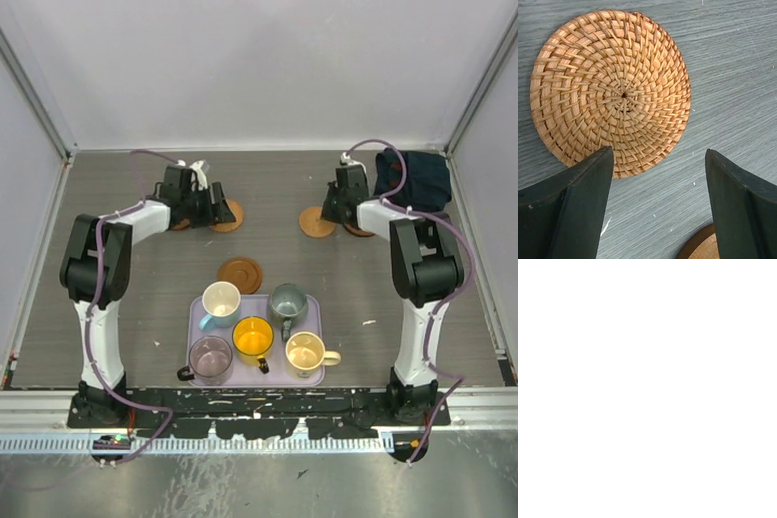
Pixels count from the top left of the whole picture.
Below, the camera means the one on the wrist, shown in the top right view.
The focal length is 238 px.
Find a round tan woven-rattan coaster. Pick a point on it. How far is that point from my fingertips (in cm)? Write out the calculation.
Where the fingertips would meet: pixel (657, 152), depth ≈ 14.9 cm
Round tan woven-rattan coaster: pixel (611, 95), depth ≈ 14.6 cm
Ahead = object depth − fingertip depth = 14.6 − 14.9 = -0.3 cm
Right of the fingertips ≈ -2.9 cm
Down from the fingertips ≈ -3.6 cm
Straight-line distance = √(ahead² + right² + down²) = √((-0.3)² + (-2.9)² + (-3.6)²) = 4.6 cm
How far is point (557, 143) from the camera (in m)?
0.129
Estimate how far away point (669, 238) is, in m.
0.200
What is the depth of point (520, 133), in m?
0.129
